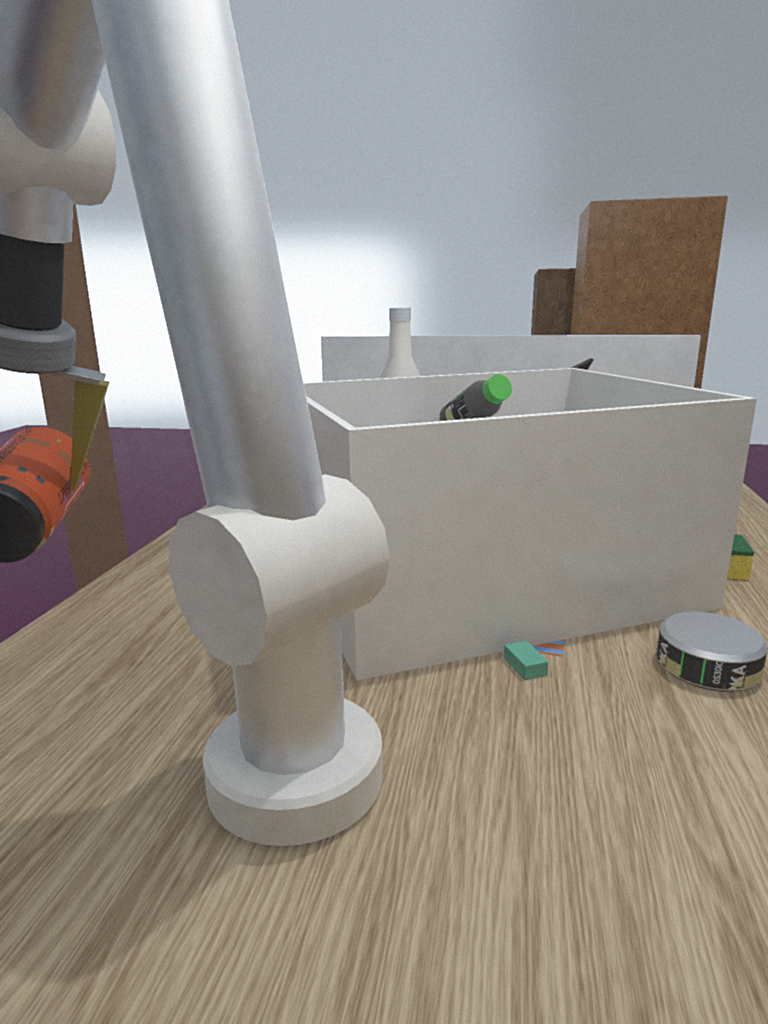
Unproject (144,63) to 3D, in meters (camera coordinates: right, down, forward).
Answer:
(-0.117, -0.220, 0.318)

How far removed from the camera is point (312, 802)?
15.22 inches

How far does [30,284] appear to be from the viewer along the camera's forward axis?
21.08 inches

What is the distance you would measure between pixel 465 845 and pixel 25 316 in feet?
1.74

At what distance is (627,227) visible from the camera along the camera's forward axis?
2.18 m

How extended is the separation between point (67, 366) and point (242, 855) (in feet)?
1.44

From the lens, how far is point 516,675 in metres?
0.57

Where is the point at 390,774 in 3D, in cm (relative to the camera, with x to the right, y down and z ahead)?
(0.5, 18.3, 45.4)

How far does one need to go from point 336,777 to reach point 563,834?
145mm

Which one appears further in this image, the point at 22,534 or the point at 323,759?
the point at 22,534

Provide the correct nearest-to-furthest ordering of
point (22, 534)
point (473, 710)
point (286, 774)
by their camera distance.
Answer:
point (286, 774), point (473, 710), point (22, 534)

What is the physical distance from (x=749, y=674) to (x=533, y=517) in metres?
0.22

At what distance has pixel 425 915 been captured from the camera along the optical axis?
0.35 metres

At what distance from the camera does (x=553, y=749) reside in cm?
47.7

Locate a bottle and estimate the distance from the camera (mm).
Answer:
[478,399], 733 mm

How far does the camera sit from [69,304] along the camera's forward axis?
210.1 centimetres

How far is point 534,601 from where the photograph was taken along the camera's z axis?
1.975 ft

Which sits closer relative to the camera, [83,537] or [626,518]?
[626,518]
